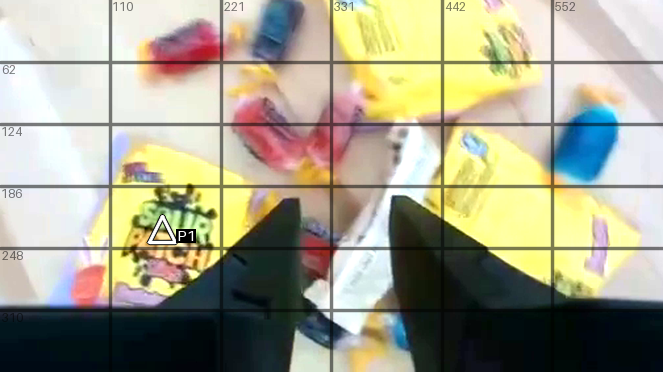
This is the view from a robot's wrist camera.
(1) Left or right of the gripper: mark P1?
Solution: left
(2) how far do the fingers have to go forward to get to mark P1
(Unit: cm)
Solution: 5.1
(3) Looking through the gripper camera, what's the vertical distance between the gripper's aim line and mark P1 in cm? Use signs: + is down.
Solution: 3.9
